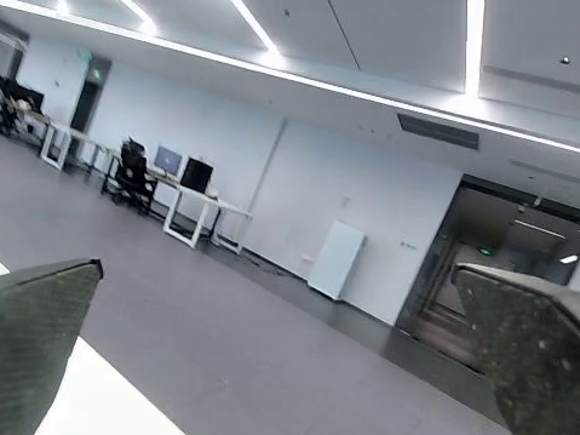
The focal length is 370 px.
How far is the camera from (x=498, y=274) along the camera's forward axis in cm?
8.0

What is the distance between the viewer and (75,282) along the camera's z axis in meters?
0.084

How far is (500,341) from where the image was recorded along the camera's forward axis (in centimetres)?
7.7

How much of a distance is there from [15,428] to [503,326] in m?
0.095

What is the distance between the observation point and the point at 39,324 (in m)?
0.069

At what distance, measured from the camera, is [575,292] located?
65 millimetres

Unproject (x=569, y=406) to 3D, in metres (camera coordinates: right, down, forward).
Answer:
(0.044, 0.030, 0.057)

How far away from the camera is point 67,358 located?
8.2cm

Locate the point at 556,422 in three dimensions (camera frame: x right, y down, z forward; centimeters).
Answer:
(4.4, 3.4, 6.0)

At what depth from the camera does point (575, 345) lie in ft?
0.187

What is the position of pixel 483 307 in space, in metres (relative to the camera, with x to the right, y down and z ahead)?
(0.044, 0.021, 0.084)

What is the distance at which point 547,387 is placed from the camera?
0.062 meters

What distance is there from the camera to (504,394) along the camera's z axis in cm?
7.5
